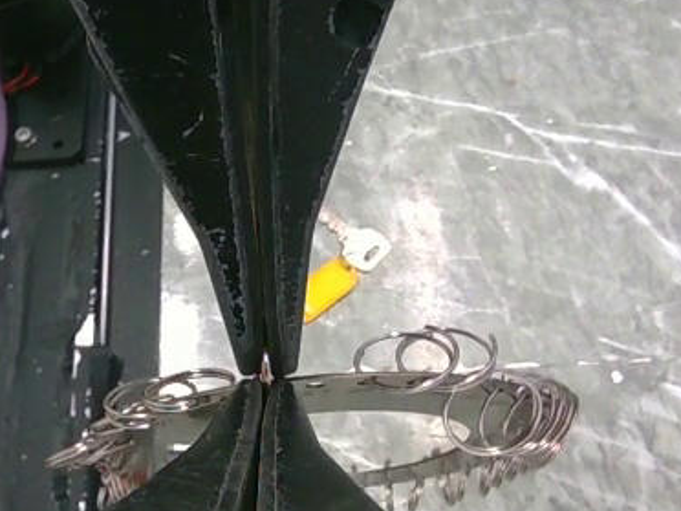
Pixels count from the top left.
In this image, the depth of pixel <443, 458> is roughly 15.0 in.
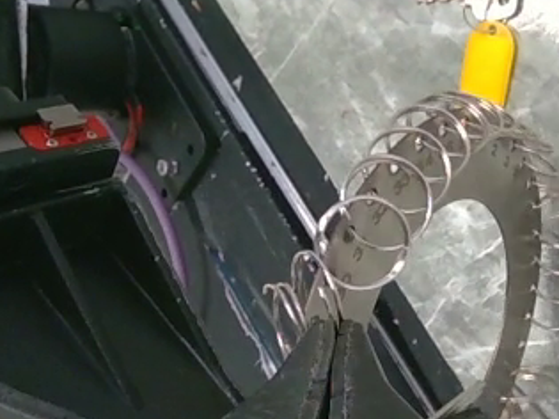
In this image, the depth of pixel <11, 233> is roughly 6.3 in.
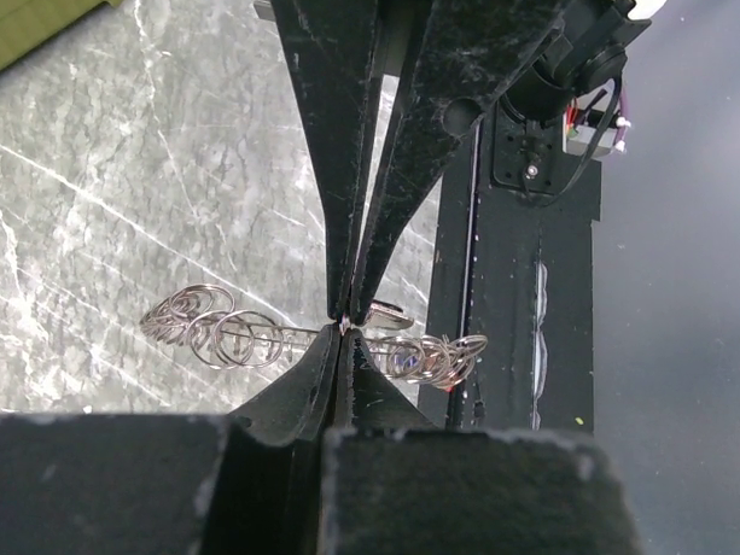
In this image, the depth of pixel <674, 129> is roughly 19.8 in.
